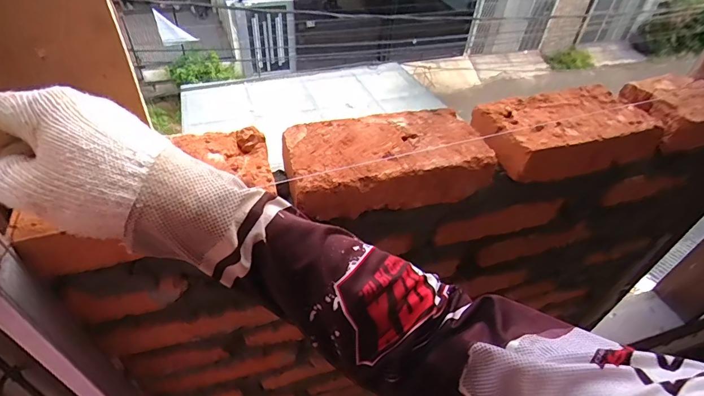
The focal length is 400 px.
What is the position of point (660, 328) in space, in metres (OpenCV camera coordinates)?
(1.013, 0.430, 1.320)

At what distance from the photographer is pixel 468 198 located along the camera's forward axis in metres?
0.441

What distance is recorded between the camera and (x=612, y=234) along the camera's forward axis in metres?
0.641

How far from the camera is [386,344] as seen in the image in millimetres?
304

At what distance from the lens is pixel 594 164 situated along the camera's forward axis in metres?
0.456

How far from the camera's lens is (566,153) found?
0.427 metres

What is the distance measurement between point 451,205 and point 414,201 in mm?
52

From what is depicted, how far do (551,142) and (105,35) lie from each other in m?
0.422

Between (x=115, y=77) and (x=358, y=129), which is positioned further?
(x=358, y=129)

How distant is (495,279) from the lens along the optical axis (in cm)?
58.5

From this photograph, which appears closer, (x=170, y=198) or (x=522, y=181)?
(x=170, y=198)

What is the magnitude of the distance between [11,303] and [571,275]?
0.739 m

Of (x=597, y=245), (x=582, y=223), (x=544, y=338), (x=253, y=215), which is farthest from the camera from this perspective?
(x=597, y=245)

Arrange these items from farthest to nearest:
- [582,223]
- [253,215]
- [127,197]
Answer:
[582,223] → [253,215] → [127,197]

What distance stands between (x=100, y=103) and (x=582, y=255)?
2.239ft

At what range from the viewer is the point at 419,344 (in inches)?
11.92

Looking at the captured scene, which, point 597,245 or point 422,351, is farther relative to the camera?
point 597,245

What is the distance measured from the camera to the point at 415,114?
1.454 feet

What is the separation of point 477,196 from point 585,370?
0.746 ft

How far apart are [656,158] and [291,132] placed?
46.6 centimetres

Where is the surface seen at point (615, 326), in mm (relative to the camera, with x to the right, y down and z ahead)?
(867, 423, 1321)

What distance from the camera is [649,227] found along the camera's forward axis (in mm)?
655

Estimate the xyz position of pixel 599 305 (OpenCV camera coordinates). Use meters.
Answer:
(0.501, 0.218, 0.812)
